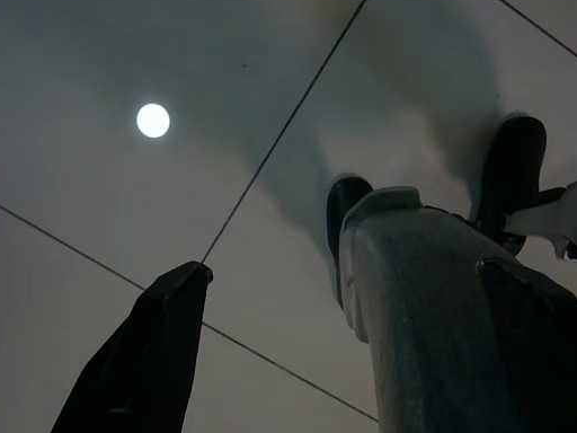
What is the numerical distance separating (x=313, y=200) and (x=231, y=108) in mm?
154

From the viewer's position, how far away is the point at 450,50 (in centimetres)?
54.5

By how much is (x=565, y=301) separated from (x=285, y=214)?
0.516 m

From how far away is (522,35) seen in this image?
544mm

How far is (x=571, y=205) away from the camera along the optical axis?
0.383 metres

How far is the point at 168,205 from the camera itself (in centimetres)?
59.4

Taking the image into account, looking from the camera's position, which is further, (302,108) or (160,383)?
(302,108)

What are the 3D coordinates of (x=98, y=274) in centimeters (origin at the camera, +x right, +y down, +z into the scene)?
(-25.4, 7.8, 61.7)

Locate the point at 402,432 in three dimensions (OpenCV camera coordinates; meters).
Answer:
(0.027, 0.052, 0.108)

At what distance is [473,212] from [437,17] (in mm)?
247

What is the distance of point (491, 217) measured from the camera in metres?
0.557

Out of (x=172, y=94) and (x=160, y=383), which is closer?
(x=160, y=383)

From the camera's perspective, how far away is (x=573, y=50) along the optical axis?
550 millimetres

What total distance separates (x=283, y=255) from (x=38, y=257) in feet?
1.066

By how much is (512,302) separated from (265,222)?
509mm

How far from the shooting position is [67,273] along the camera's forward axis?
0.616m

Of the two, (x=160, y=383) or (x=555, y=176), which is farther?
(x=555, y=176)

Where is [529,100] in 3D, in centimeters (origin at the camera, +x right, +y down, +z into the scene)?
(30.3, -14.5, 56.2)

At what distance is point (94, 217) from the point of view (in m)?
0.599

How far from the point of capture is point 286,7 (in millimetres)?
530

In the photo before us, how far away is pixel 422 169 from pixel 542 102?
0.172 meters
